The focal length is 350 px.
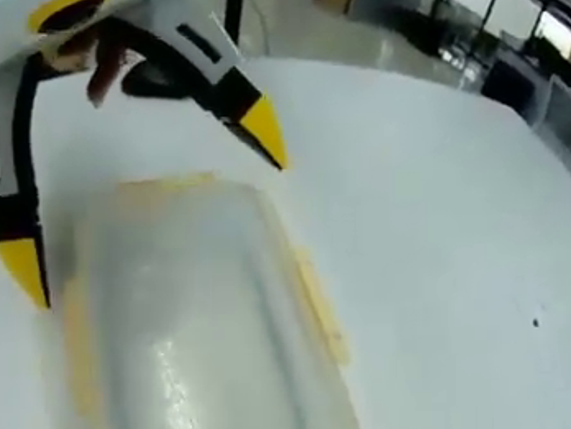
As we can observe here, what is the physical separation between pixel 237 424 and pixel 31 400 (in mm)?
128

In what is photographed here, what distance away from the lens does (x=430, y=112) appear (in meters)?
0.544

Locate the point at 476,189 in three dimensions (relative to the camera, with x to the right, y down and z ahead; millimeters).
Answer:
(255, -44, 414)

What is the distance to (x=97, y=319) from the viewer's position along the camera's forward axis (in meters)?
0.191

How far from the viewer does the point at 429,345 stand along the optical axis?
23.8cm

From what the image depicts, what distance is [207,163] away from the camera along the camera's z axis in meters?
0.315

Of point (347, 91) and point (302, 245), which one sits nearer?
point (302, 245)

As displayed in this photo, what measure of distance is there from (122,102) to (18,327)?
29.0 centimetres

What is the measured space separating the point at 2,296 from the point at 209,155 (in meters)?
0.220

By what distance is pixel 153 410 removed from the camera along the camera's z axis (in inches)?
6.41

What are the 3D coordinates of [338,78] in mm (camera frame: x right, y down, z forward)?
(93, -223, 535)

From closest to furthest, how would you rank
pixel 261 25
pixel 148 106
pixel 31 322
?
pixel 31 322 < pixel 148 106 < pixel 261 25

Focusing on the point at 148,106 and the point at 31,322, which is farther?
the point at 148,106

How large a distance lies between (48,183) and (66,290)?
0.123 m

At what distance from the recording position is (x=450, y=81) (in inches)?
126.12

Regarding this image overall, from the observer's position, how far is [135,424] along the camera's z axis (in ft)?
0.505

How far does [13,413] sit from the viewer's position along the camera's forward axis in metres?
0.133

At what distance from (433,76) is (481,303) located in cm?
349.8

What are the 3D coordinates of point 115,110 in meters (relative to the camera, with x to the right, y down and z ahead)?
(-0.187, -0.128, 0.356)

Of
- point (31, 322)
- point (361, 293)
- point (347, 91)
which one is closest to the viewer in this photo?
point (31, 322)

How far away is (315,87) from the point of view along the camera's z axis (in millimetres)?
483

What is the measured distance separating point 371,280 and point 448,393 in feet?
0.354

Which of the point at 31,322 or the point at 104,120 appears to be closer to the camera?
the point at 31,322
